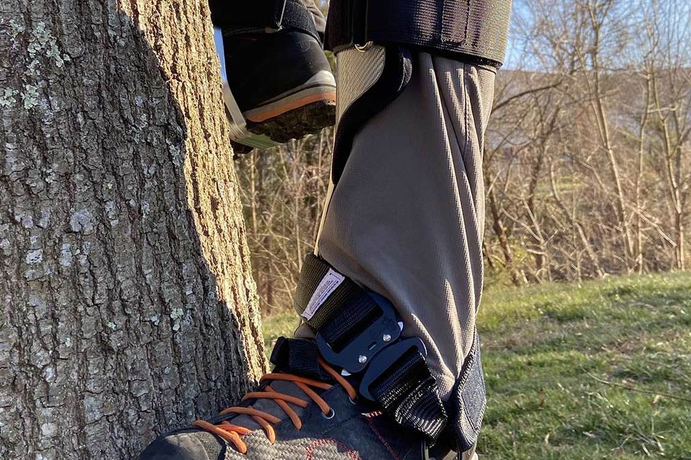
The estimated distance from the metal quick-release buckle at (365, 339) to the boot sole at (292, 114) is 374 millimetres.
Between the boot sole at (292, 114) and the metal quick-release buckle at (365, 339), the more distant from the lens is the boot sole.
